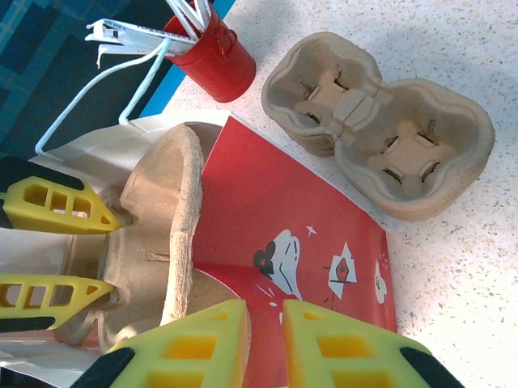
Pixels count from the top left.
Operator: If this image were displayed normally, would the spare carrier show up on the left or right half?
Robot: Right
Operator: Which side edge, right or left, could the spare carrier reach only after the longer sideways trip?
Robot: Left
